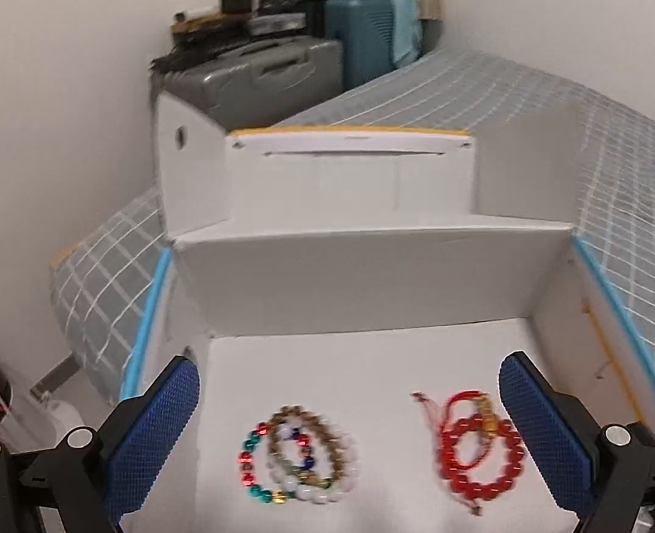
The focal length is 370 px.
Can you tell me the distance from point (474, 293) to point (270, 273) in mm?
183

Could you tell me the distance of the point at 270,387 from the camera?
313 millimetres

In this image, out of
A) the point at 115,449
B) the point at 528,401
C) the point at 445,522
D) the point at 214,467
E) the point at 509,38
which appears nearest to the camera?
the point at 115,449

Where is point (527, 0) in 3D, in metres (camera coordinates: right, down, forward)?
(0.640, -0.872, 0.861)

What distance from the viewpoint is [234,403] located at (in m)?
0.30

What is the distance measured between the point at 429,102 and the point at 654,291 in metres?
0.66

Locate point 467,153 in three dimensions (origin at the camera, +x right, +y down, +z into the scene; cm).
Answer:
(19.8, -16.1, 48.7)

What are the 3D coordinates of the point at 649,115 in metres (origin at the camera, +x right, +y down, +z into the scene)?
(1.041, -0.487, 0.798)

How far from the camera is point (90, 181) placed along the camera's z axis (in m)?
0.77

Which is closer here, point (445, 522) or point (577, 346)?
point (445, 522)

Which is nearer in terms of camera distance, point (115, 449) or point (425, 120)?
point (115, 449)

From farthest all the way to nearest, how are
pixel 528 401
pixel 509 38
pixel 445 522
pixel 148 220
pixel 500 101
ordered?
pixel 509 38
pixel 500 101
pixel 148 220
pixel 445 522
pixel 528 401

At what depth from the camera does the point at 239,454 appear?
26.1 centimetres

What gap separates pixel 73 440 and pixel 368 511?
0.24 meters

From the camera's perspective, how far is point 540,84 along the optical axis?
91.1 centimetres

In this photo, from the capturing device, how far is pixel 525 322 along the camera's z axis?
352mm

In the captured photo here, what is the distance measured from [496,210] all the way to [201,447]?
1.388 ft

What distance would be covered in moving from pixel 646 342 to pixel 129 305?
606mm

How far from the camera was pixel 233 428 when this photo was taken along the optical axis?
28.6cm

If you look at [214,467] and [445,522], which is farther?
[214,467]

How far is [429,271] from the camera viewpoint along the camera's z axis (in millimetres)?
301

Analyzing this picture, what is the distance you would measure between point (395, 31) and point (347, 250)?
100.3 centimetres

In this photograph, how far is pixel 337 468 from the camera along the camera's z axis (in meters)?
0.26
